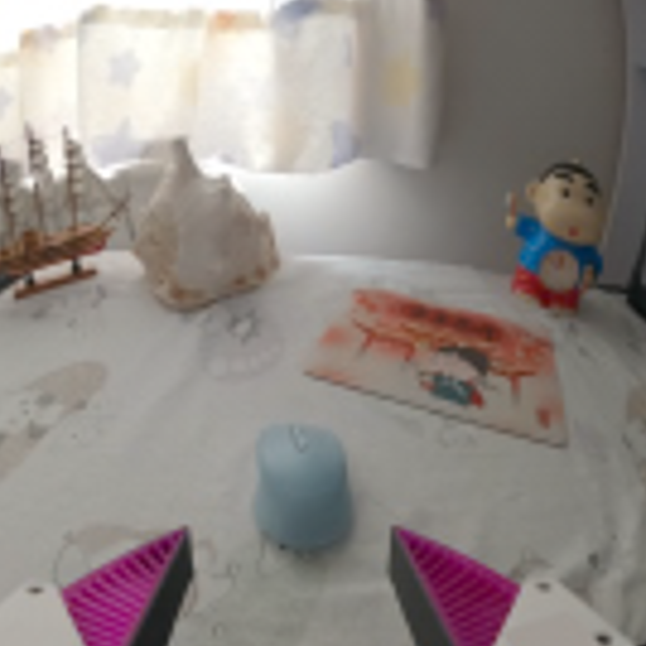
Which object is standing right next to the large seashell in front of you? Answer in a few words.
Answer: the model ship
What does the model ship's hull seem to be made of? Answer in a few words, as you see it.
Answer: brown wood
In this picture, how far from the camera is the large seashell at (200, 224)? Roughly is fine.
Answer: Around 448 millimeters.
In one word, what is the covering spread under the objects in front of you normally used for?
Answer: protection
